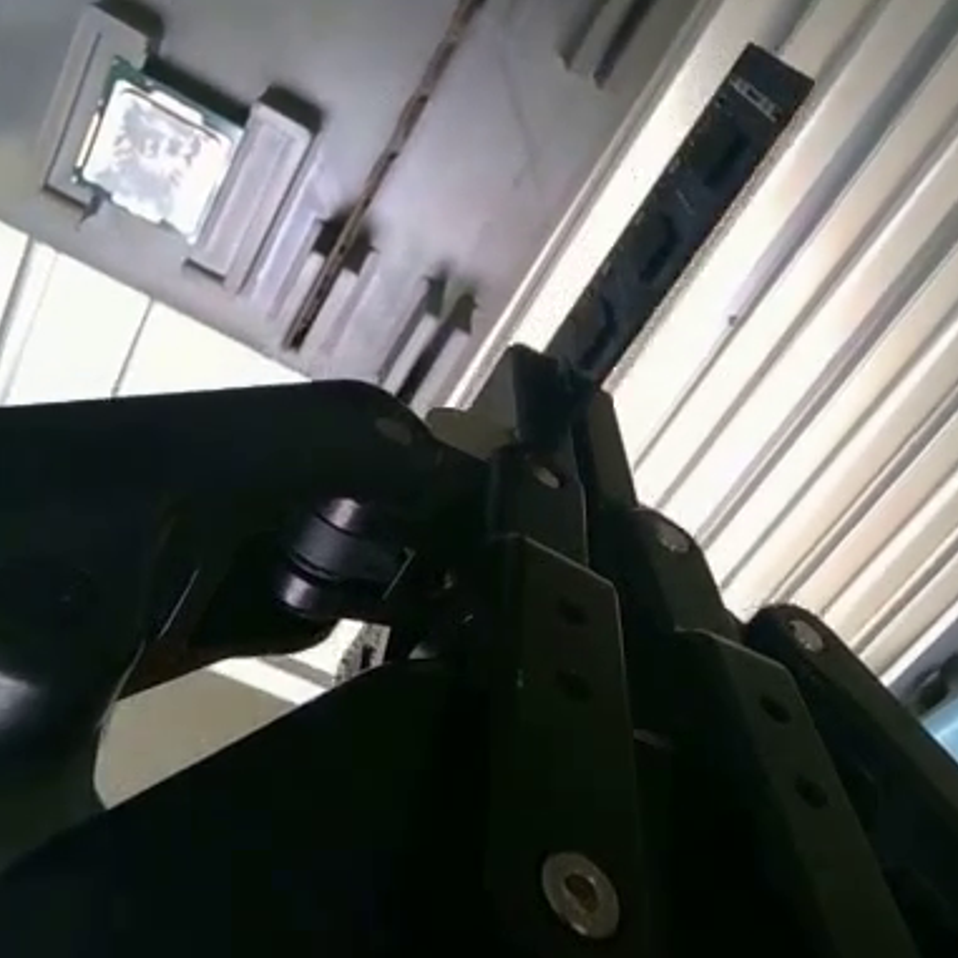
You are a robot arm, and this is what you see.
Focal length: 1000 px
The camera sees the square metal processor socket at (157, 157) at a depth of 27.1 cm.
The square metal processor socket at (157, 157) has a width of 3.6 cm.
